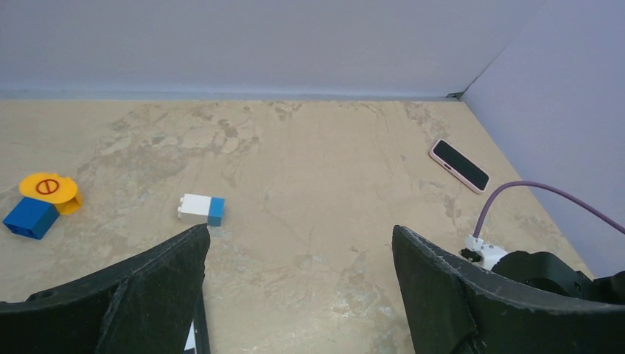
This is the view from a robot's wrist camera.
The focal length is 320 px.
The blue block at <31, 217> is located 41 centimeters from the end effector's fingertips.
